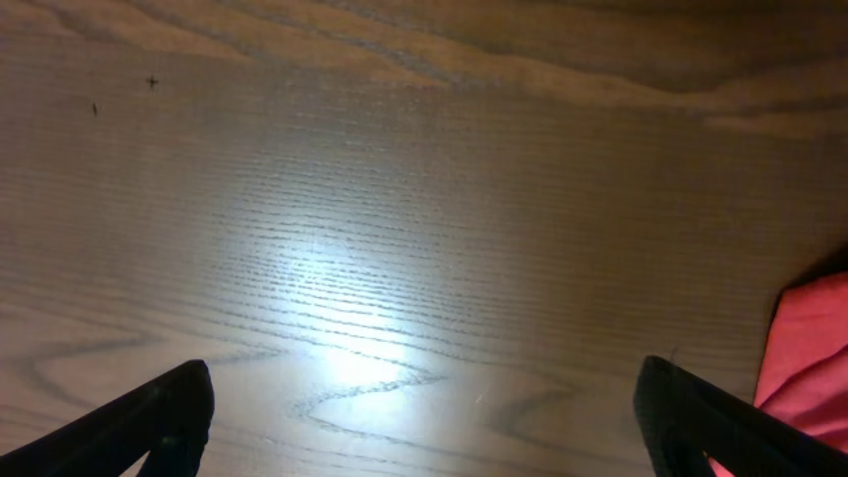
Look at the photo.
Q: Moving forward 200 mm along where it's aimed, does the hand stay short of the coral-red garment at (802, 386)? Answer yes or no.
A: No.
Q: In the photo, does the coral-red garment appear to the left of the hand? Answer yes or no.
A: No.
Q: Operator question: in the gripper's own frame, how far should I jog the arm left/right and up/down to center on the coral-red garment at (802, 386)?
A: Right 242 mm / down 128 mm.
